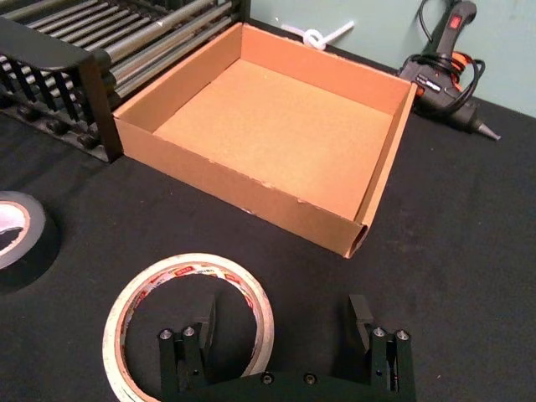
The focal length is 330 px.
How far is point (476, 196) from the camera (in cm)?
28.8
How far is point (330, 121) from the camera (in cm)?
33.1
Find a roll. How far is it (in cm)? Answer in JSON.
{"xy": [28, 232], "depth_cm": 18.2}
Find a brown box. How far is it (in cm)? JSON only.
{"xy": [286, 129], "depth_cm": 31.3}
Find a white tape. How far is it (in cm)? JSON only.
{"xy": [170, 268], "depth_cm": 20.3}
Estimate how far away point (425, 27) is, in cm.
36.5
